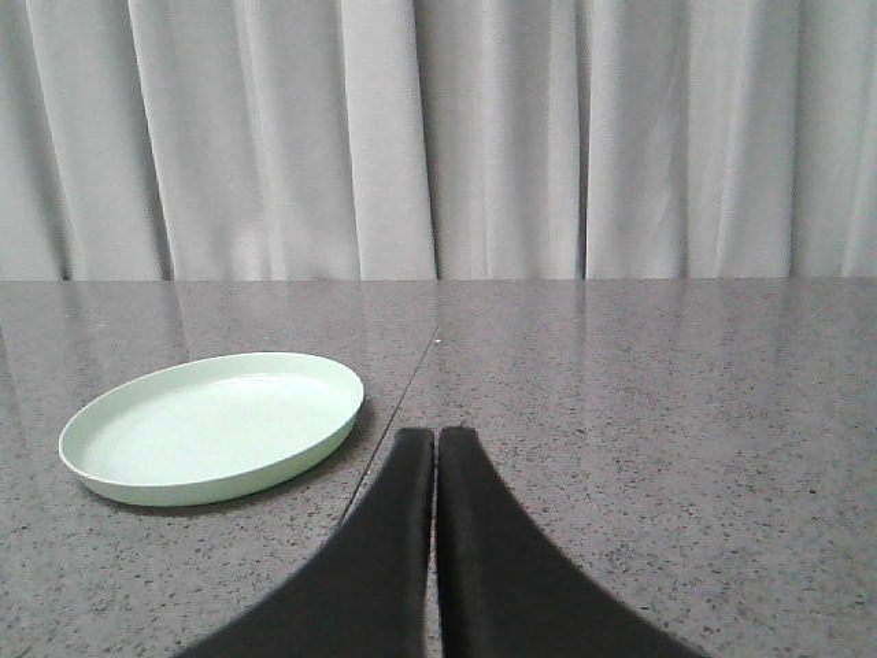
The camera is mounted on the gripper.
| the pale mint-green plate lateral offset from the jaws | left by 5.5 inches |
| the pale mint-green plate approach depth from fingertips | 11.4 inches |
